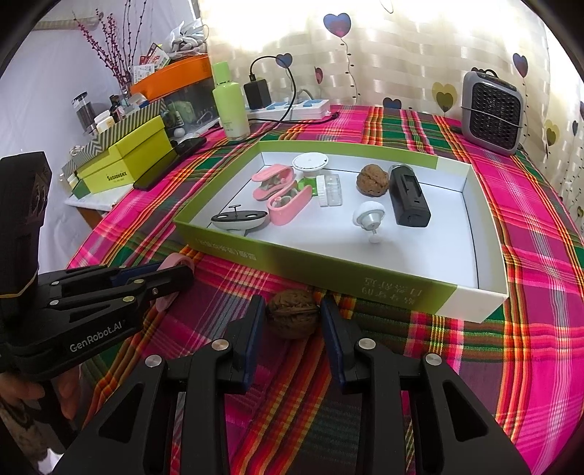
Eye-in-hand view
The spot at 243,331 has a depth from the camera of 88 millimetres.
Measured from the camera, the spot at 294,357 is 118 millimetres away.
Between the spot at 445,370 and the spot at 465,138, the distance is 401 millimetres.
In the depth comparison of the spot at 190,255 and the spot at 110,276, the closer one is the spot at 110,276.
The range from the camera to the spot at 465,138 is 268 millimetres.
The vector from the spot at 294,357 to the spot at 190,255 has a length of 127 millimetres.
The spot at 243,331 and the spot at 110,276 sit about 128 millimetres from each other.
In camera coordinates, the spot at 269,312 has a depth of 119 millimetres.
